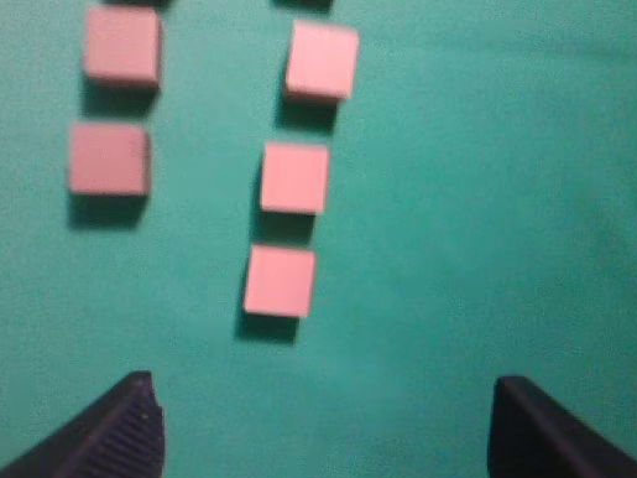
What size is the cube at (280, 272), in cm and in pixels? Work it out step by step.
Real size ~ 3.1 cm
Edge pixels: (276, 314), (283, 248)
Size in the image = sqrt((283 - 276)**2 + (314 - 248)**2) = 66 px
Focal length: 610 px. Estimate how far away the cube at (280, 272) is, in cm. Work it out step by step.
Distance from the camera = focal length * real size / size in the image = 610 * 3.1 / 66 = 28.7 cm
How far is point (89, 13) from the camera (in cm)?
26.4
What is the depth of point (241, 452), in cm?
31.0
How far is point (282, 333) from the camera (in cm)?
31.1
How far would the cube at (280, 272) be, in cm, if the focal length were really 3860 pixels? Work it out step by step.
Distance from the camera = focal length * real size / size in the image = 3860 * 3.1 / 66 = 181.3 cm
